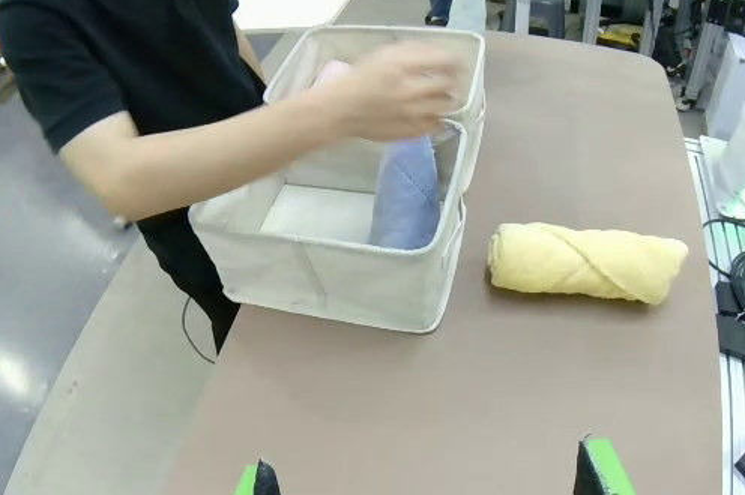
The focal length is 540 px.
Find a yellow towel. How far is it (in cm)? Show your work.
Position in the image: (533, 258)
Opposite edges: (584, 293), (590, 231)
Size in the image = sqrt((590 - 584)^2 + (293 - 231)^2) = 62 px
Actual size ≈ 7.2 cm
Distance = focal length * actual size / size in the image = 540 * 7.2 / 62 = 62.7 cm
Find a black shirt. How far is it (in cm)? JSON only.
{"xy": [107, 27], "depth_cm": 50.7}
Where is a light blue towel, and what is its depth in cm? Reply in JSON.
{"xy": [407, 188], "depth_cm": 58.6}
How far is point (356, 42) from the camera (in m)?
0.796
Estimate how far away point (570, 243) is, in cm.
59.3
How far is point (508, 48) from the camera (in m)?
0.959
